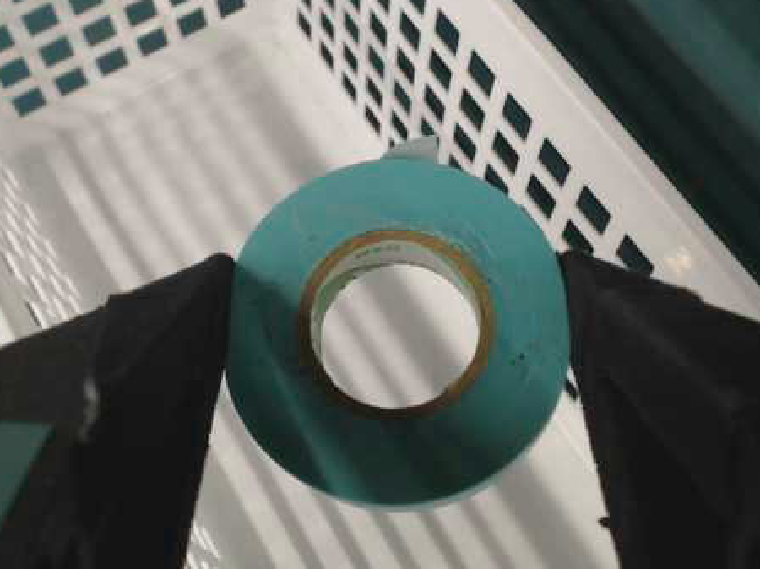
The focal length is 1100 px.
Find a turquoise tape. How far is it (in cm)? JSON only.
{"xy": [389, 460], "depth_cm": 14.1}
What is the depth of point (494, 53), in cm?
26.6
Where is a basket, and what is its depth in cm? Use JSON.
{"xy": [122, 36], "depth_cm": 37.3}
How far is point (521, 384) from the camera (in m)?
0.143
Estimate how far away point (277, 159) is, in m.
0.382
